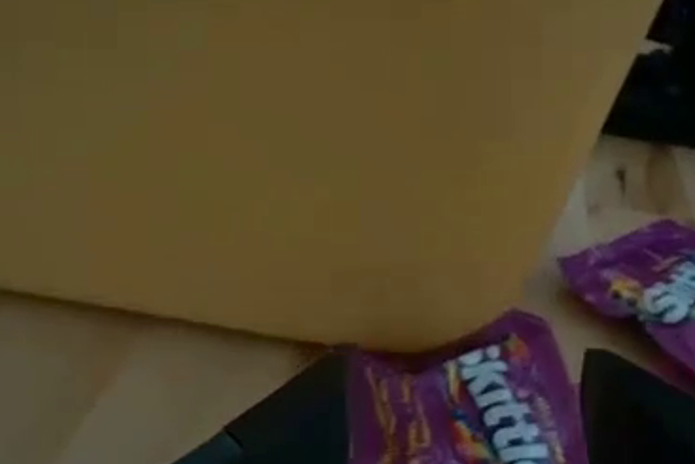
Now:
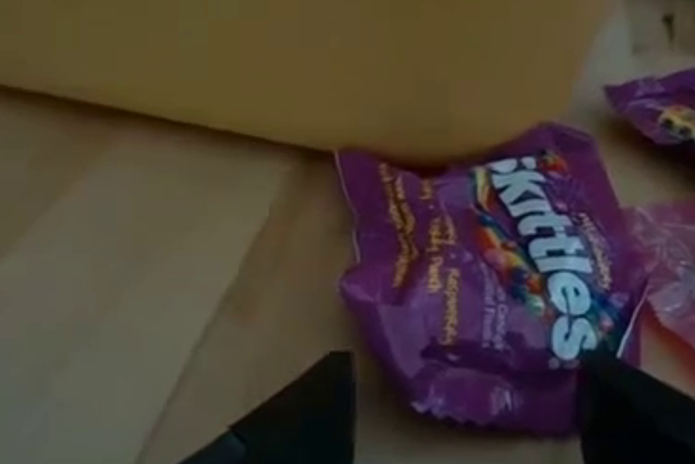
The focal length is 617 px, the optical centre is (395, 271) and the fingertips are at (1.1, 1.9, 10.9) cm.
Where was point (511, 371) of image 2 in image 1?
out of view
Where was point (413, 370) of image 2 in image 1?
out of view
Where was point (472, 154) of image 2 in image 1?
[445, 344]
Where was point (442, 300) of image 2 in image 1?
out of view
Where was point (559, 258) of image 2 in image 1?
[519, 447]
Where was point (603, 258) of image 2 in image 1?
[557, 440]
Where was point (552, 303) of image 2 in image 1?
out of view
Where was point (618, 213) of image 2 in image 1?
[571, 394]
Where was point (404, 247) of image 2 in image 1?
[388, 445]
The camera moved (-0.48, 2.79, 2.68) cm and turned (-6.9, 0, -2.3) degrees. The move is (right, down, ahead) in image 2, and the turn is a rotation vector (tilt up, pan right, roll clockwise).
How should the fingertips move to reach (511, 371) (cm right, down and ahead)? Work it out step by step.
Match in image 1: out of view, so can't triangulate
Estimated depth ≈ 10.8 cm
Right of the camera = (x - centre x) · depth / focal length = (511 - 395) · 10.8 / 617 = 2.0 cm
Down from the camera = (y - centre y) · depth / focal length = (371 - 271) · 10.8 / 617 = 1.8 cm
From the fingertips = (right, down, depth) - fingertips = (2.0, 1.8, 10.8) - (1.1, 1.9, 10.9) = (0.9, -0.1, -0.1) cm
If I closed now, would that point be between the fingertips? yes
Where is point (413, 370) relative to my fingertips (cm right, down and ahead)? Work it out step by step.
Match in image 1: out of view, so can't triangulate
Estimated depth ≈ 10.3 cm
Right of the camera = (x - centre x) · depth / focal length = (413 - 395) · 10.3 / 617 = 0.3 cm
Down from the camera = (y - centre y) · depth / focal length = (370 - 271) · 10.3 / 617 = 1.7 cm
From the fingertips = (right, down, depth) - fingertips = (0.3, 1.7, 10.3) - (1.1, 1.9, 10.9) = (-0.8, -0.2, -0.6) cm
If I closed now, would that point be between the fingertips? yes
